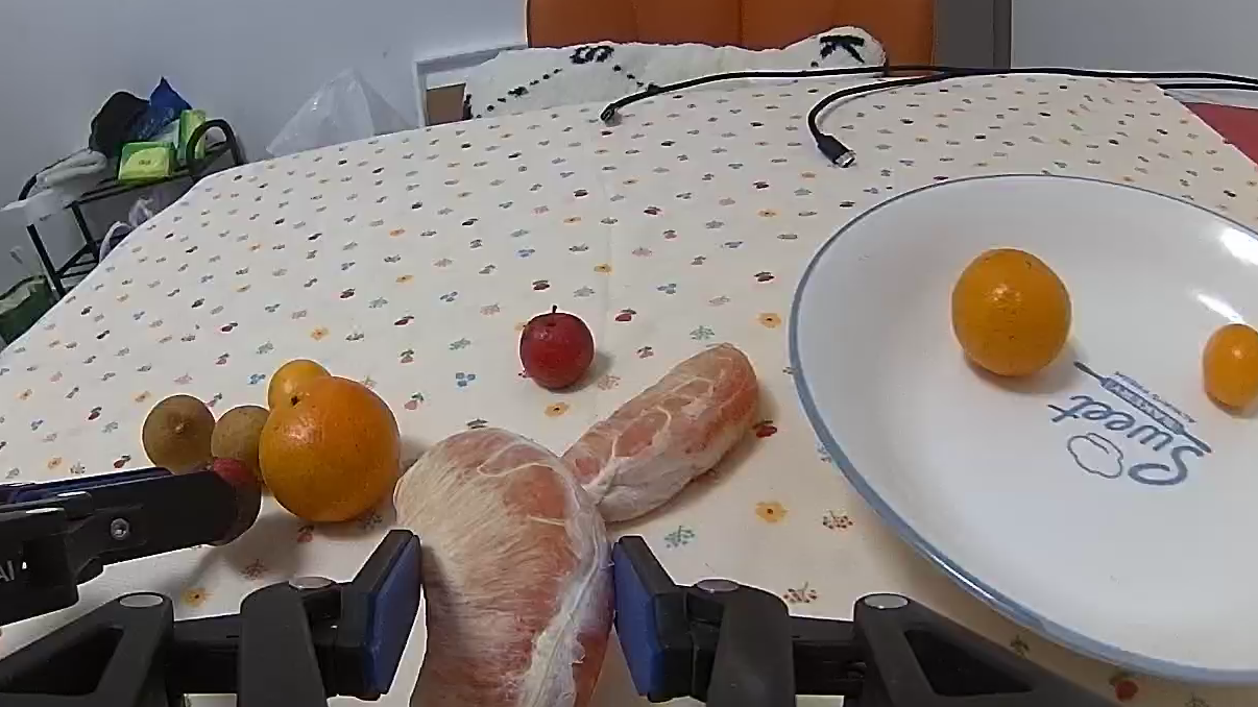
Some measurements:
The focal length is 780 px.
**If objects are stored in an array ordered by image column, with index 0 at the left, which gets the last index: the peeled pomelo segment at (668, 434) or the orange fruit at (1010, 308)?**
the orange fruit

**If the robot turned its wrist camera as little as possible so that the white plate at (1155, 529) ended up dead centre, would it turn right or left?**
right

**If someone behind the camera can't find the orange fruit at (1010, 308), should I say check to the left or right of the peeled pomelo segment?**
right

